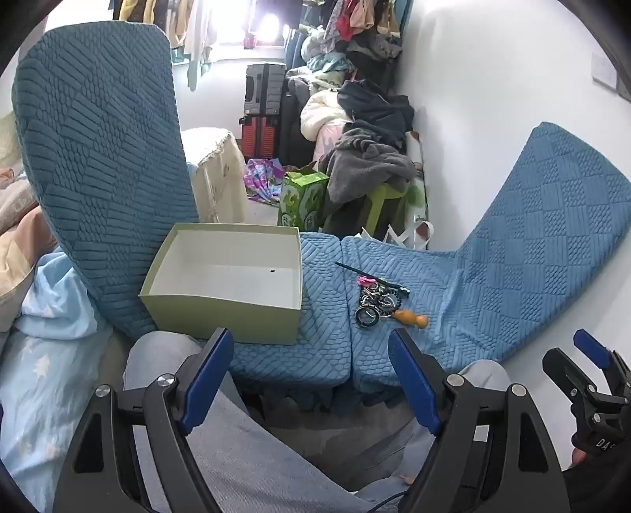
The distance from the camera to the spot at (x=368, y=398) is 47.5 centimetres.
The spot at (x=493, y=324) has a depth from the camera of 44.7 centimetres.
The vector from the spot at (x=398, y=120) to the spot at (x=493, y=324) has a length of 92.6 centimetres.
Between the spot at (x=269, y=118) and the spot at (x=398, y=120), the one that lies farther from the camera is the spot at (x=269, y=118).
